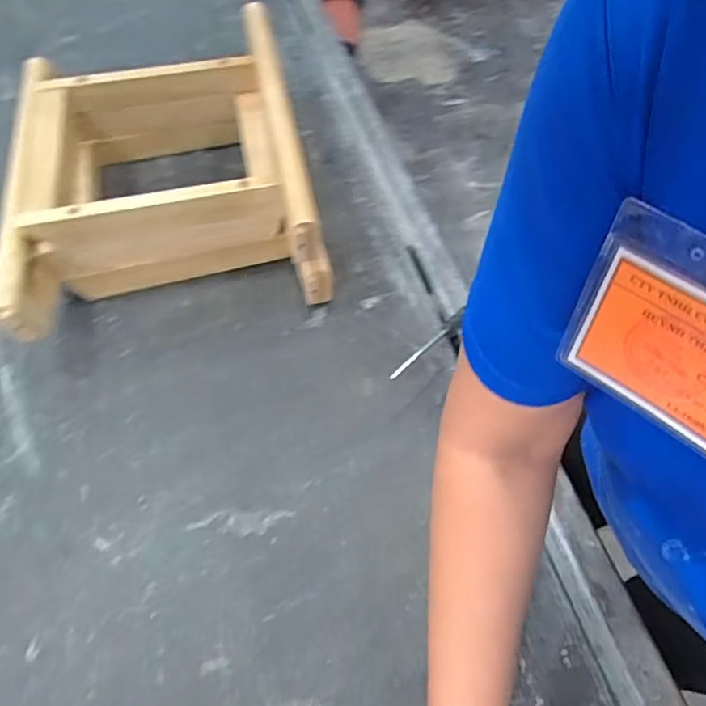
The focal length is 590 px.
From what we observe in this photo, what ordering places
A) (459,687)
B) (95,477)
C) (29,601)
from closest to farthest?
1. (459,687)
2. (29,601)
3. (95,477)

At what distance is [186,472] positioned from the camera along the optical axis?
69.3cm

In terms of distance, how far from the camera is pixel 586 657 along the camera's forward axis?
0.555 m

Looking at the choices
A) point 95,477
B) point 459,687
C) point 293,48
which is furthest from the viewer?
point 293,48

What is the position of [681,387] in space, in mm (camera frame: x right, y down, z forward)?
(129, 14, 215)

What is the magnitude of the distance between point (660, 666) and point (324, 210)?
712mm

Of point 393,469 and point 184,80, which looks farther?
point 184,80

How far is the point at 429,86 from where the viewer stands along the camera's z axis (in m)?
2.209

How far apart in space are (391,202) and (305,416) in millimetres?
377

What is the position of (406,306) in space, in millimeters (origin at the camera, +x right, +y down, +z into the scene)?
(78, -64, 798)

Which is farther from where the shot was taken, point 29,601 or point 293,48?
point 293,48

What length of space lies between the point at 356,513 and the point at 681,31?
1.847ft

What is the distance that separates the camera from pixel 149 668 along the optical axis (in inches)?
23.12

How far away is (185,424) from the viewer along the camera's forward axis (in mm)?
723

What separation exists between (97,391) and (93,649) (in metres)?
0.286

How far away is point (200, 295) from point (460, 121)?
1574 millimetres

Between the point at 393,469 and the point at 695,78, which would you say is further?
the point at 393,469

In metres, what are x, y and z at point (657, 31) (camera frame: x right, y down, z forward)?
(0.093, -0.098, 0.168)

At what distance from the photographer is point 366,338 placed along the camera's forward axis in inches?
30.40

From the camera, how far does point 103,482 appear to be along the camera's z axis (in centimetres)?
69.4

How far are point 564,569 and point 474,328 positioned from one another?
404 millimetres

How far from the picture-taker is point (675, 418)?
225mm

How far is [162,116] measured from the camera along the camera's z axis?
943 millimetres
